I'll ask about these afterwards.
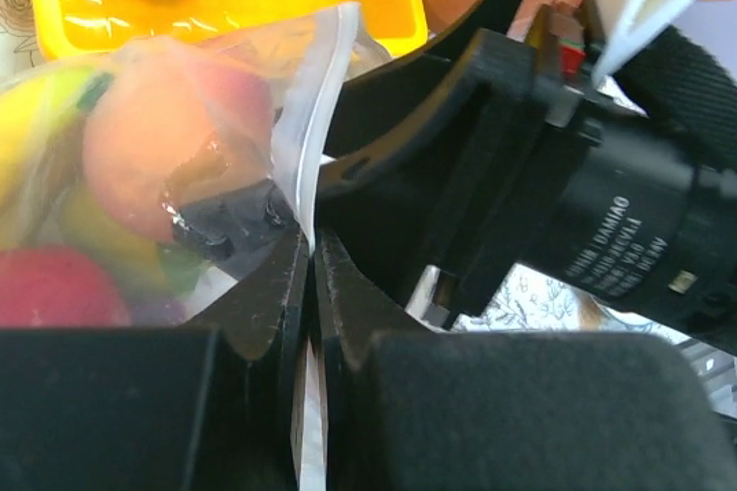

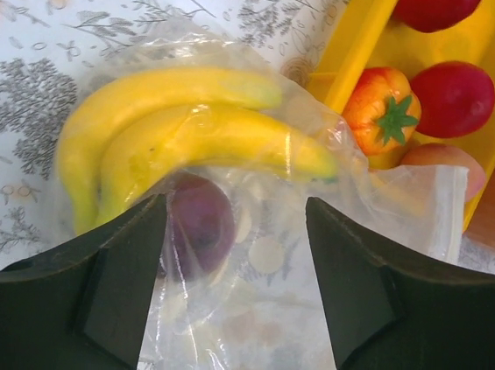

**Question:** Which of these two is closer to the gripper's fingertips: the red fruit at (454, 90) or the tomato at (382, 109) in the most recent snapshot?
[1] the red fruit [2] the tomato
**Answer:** 2

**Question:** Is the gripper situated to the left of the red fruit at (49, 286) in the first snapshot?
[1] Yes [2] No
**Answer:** 2

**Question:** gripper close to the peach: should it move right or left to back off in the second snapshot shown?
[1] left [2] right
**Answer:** 1

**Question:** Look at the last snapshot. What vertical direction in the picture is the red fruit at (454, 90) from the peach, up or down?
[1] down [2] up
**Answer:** 2

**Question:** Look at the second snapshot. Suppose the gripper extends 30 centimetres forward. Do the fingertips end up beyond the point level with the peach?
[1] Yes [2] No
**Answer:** 1

